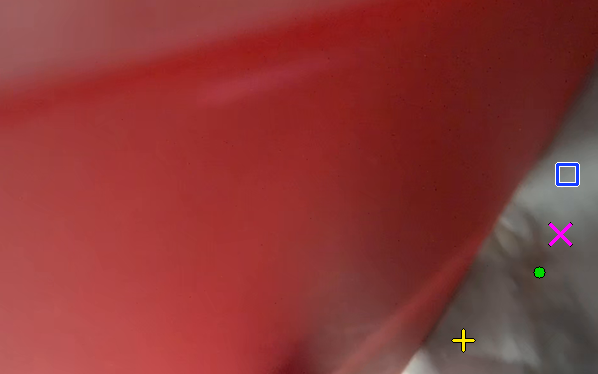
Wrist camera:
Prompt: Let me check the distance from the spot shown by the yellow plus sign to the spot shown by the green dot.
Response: about 28 millimeters

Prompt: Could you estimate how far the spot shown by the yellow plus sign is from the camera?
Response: about 78 millimeters

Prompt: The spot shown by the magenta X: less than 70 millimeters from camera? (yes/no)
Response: yes

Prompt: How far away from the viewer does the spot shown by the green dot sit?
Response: about 56 millimeters

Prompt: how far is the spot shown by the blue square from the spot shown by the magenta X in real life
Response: about 7 millimeters

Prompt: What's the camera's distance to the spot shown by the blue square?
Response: about 48 millimeters

